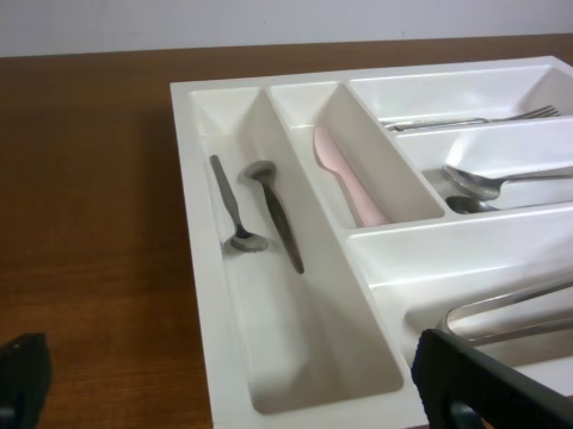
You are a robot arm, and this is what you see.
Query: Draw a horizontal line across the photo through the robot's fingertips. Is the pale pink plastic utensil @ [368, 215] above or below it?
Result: above
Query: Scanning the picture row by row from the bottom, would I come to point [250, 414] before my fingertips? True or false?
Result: true
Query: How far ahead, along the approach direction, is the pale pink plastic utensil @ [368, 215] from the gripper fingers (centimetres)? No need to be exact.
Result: 22 cm
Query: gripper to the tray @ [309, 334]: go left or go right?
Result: right
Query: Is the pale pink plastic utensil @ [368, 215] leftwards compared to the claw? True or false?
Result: false
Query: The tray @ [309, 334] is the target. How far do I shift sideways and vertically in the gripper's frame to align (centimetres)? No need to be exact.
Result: 5 cm to the right, 11 cm down
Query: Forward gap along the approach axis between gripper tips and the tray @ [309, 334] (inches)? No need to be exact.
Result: 5 in
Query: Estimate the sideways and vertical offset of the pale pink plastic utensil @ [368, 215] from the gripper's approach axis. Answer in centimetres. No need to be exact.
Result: 11 cm to the right, 7 cm down
